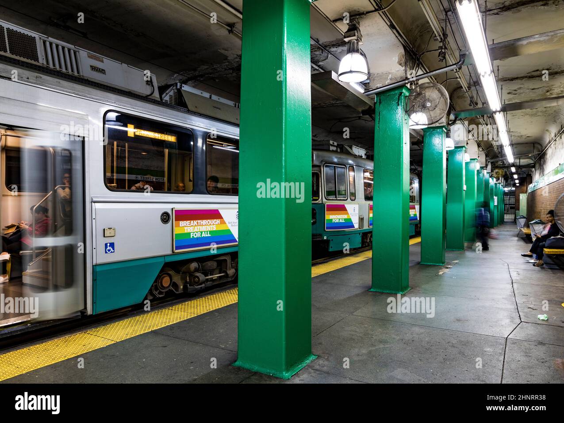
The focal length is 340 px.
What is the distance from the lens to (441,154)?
8.51m

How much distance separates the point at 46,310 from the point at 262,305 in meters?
2.52

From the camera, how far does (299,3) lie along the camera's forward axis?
307cm

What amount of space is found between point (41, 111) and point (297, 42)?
8.97ft

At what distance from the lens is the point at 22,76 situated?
3465 mm

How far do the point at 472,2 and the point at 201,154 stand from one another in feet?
13.4

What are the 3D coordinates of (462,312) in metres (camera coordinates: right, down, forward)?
(2.44, 1.36, 4.66)

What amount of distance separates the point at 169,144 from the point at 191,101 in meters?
0.95

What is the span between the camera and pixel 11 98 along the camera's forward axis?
3.36 meters

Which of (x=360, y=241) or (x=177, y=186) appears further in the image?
(x=360, y=241)

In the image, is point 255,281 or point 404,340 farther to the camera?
point 404,340

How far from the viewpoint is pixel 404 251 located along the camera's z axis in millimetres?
5802

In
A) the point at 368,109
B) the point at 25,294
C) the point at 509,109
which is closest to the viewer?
the point at 25,294

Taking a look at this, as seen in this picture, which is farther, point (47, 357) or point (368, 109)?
point (368, 109)

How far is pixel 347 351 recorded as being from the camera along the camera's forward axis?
3.37 m

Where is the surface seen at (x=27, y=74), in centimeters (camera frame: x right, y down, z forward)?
(-261, -140, 352)

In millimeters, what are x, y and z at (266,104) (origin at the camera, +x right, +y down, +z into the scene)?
(-138, -925, 2976)

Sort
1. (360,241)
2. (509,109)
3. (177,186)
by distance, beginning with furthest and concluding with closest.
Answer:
1. (360,241)
2. (509,109)
3. (177,186)

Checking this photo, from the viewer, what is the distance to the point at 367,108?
701 centimetres

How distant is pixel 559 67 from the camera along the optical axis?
903cm

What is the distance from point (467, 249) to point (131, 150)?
1191 cm

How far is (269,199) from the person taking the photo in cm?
294

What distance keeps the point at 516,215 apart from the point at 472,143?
2551cm
